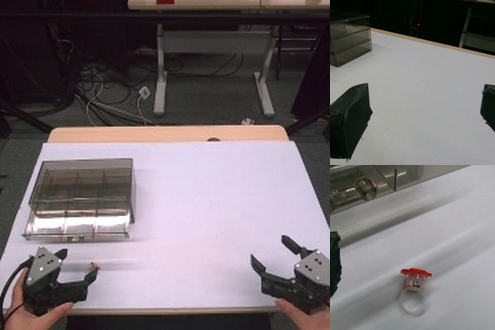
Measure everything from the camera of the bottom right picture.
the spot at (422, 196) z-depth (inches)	9.1
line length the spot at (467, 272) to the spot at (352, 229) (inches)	4.6
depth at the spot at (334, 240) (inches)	3.6
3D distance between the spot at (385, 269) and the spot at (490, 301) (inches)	3.6
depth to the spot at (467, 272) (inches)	6.9
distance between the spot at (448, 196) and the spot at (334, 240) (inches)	6.9
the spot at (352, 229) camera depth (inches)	7.6
